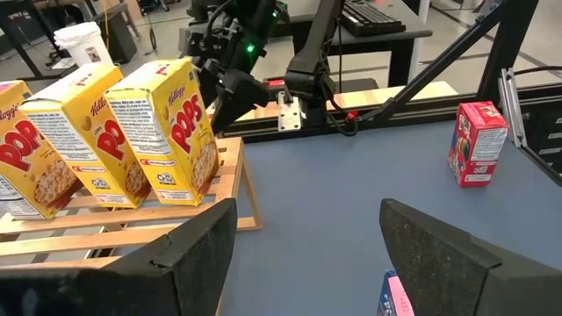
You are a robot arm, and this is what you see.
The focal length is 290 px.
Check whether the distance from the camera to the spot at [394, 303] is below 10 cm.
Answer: no
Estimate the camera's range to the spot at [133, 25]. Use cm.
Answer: 456.5 cm
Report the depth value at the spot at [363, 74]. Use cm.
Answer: 272.5 cm
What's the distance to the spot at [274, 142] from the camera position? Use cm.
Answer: 62.9 cm
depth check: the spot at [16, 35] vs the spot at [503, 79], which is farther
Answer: the spot at [16, 35]
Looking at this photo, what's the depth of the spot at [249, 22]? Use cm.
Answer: 39.0 cm
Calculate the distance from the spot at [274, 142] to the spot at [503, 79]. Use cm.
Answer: 46.6 cm
